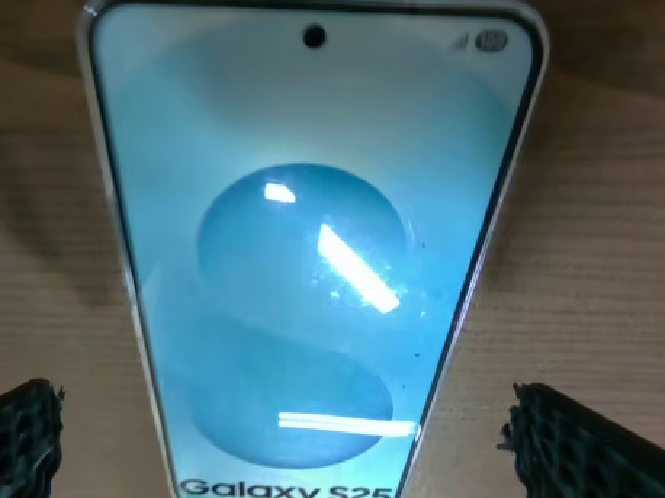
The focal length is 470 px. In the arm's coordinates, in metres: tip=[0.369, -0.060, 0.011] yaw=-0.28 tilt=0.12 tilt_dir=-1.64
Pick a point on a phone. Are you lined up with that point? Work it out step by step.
Phone: at (311, 112)
Going straight down, the gripper lands at: (278, 349)
Offset right in the image ≈ 0.005 m
Offset up in the image ≈ 0.056 m
Image right, in the arm's axes = (cos(yaw), sin(yaw)) = (cos(-0.28), sin(-0.28)) = (0.961, -0.276)
Image up, in the arm's axes = (-sin(yaw), cos(yaw)) = (0.276, 0.961)
Move = offset right × image right + offset up × image up = 0.005 × (0.961, -0.276) + 0.056 × (0.276, 0.961) = (0.020, 0.052) m
Goal = tip + move = (0.369, -0.060) + (0.020, 0.052) = (0.389, -0.008) m
Length of the move = √(0.020² + 0.052²) = 0.056 m
Lined up (within 0.02 m)? 0.056 ≥ 0.02, so no
